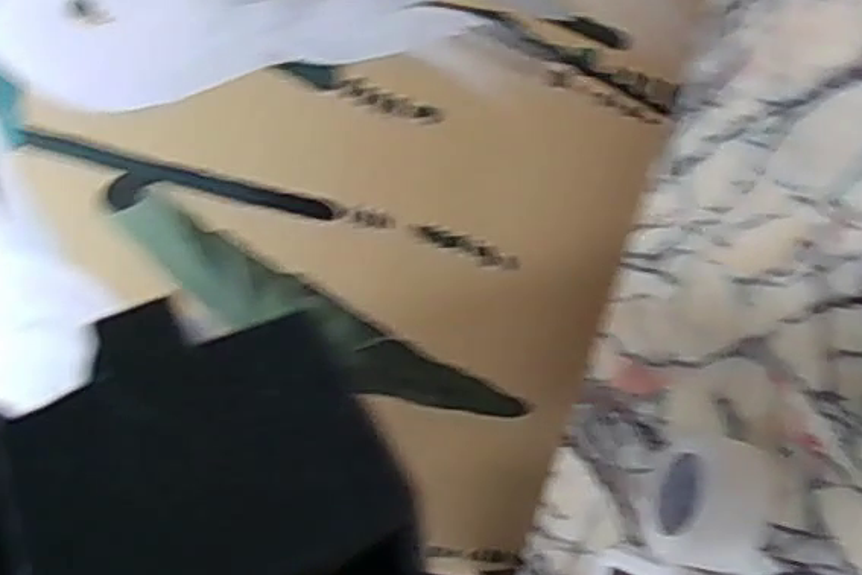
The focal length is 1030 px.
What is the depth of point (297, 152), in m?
0.723
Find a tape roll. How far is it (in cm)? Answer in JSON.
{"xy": [712, 489], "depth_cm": 46.8}
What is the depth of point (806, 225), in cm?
53.3
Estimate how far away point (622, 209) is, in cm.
80.7
